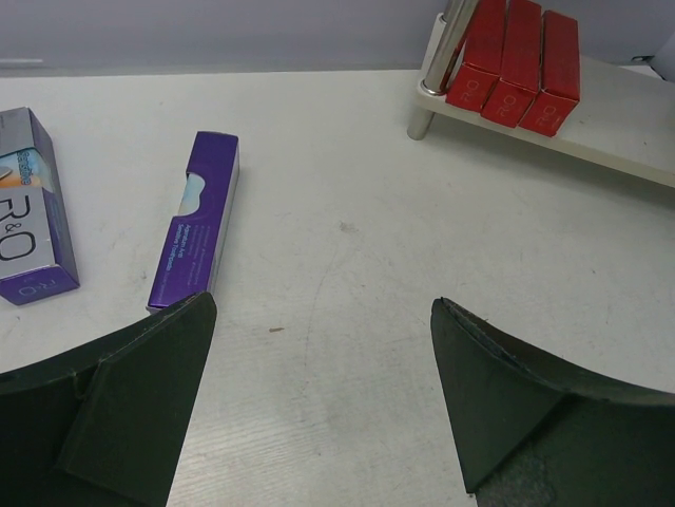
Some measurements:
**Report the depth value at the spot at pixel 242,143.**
45.9 cm

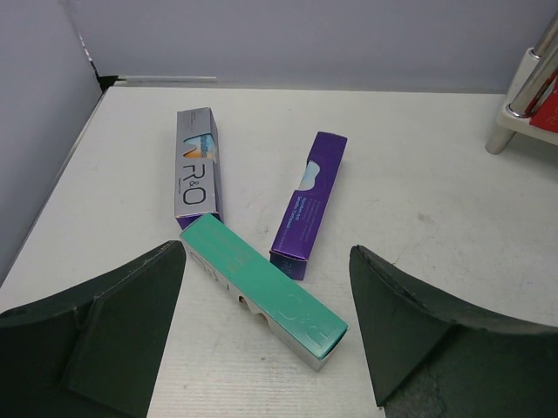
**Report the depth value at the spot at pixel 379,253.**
38.9 cm

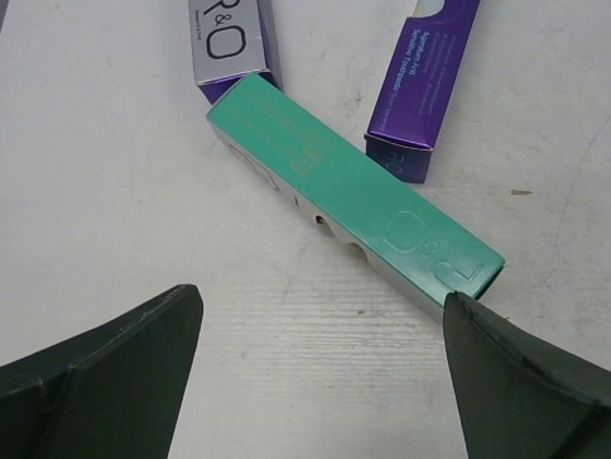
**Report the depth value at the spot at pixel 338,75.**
34.7 cm

